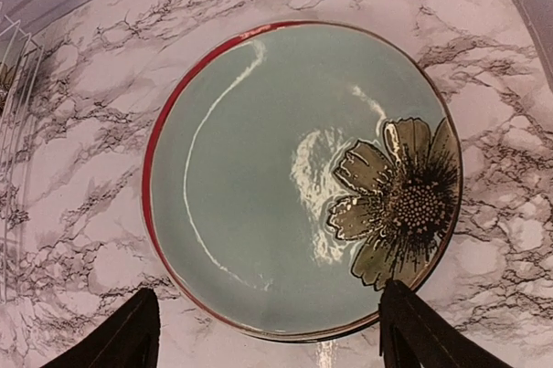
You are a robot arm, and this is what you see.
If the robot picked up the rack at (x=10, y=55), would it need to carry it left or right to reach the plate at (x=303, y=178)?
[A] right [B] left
A
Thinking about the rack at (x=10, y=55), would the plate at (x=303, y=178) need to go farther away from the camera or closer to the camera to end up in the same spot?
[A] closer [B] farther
B
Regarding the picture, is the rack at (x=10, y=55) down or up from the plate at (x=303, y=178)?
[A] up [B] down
A
